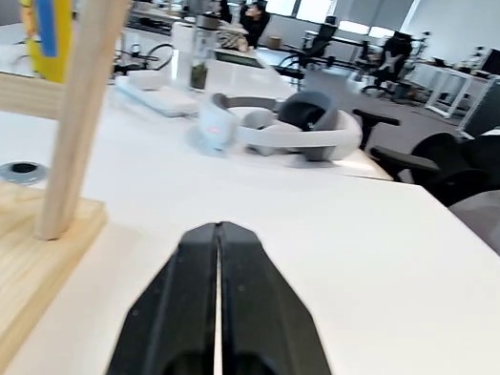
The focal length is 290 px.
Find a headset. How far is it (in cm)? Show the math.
Position in the image: (313, 134)
Opposite edges: (199, 125), (359, 125)
Size in pixels = 359 - 199 = 160 px
Real size ≈ 28.8 cm
Distance from the camera = focal length × real size / size in pixels = 290 × 28.8 / 160 = 52.2 cm
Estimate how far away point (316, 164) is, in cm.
54.2
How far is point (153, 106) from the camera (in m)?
0.641
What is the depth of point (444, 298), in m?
0.303
